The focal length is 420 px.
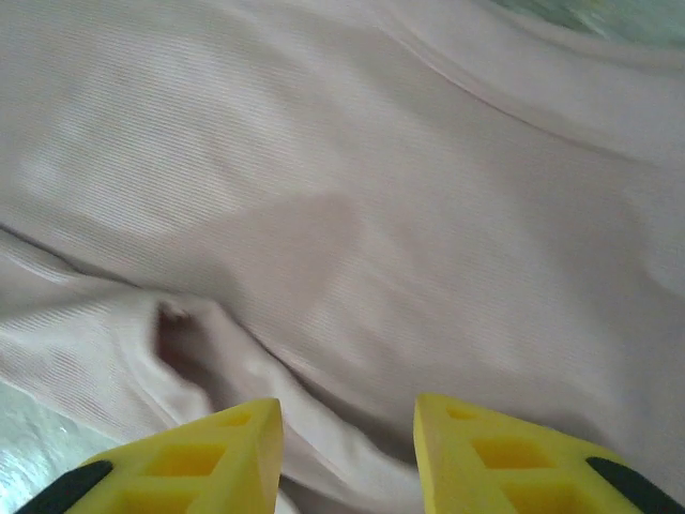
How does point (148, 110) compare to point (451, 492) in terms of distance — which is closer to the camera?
point (451, 492)

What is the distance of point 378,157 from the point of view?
0.514 ft

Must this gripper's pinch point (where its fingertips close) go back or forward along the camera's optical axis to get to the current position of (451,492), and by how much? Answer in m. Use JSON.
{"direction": "back", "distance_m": 0.028}

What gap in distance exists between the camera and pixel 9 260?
0.716 ft

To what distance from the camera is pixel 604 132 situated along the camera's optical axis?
0.13 m

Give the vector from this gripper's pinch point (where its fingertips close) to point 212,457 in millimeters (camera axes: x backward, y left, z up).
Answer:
(21, 24, 1)

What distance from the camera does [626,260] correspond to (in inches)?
5.32

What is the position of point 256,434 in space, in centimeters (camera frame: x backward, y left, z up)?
(-7.3, 1.5, -3.1)

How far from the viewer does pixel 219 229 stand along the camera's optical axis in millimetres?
179

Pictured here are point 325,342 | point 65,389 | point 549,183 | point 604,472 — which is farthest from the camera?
point 65,389

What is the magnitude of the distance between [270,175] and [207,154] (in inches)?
1.23

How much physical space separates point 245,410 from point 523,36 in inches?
5.63

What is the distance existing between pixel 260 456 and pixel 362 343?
0.09 metres

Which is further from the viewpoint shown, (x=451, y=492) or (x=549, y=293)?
(x=549, y=293)

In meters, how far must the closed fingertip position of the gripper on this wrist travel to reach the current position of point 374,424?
0.08

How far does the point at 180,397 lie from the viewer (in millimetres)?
192

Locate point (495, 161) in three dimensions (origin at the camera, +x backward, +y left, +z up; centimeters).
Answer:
(-14.5, -5.2, 3.3)

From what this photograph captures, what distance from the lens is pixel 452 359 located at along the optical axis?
6.07 inches

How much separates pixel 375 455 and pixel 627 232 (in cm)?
12.2

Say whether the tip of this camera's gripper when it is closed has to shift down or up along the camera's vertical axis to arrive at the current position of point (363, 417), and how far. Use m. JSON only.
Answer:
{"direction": "down", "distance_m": 0.028}

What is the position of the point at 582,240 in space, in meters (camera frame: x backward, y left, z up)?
(-0.139, -0.080, 0.006)

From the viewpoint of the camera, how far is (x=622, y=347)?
5.41 inches

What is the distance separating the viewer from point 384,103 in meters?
0.15

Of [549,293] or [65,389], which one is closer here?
[549,293]

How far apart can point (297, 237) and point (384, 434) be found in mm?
85

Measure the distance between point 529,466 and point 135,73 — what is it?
0.21 m

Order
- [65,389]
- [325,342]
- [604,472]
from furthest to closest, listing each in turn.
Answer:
[65,389], [325,342], [604,472]
